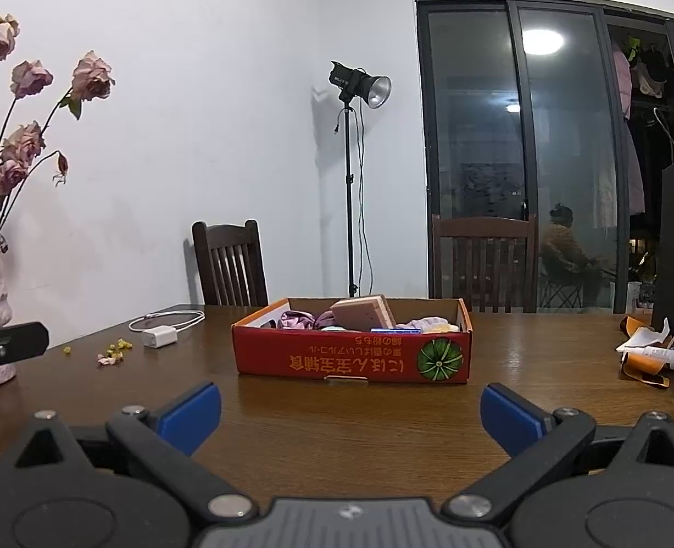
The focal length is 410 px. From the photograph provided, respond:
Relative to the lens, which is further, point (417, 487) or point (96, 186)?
point (96, 186)

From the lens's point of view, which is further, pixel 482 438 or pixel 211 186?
pixel 211 186

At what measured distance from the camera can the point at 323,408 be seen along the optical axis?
45.9cm

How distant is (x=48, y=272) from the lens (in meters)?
0.71

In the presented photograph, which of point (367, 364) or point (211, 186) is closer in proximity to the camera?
point (367, 364)

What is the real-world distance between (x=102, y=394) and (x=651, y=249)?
3.38m

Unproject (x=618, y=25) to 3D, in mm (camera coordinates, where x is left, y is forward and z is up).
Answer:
(-1747, 1756, 1603)

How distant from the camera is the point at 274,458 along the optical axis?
35.0cm

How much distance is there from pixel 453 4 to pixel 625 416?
2514mm

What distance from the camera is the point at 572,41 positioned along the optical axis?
186.9 centimetres

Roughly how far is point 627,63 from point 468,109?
1.36 meters

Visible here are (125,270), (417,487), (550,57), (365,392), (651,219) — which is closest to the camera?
(417,487)

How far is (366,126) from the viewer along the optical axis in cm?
220.1

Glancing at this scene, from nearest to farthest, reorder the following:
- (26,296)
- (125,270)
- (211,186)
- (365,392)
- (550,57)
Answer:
(365,392) < (26,296) < (125,270) < (211,186) < (550,57)

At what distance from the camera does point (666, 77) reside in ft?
6.76

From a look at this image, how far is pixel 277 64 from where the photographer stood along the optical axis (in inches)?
68.21

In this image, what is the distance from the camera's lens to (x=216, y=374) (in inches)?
22.82

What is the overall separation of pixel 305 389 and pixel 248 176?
3.986ft

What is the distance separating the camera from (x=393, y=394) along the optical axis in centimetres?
48.6

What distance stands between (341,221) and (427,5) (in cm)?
148.2

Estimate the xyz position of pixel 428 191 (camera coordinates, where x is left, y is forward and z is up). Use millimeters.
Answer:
(-505, 2196, 462)

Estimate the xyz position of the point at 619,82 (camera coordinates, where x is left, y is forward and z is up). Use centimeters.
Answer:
(-183.3, 198.8, 128.7)

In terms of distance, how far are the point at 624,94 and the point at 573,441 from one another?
2.95 m
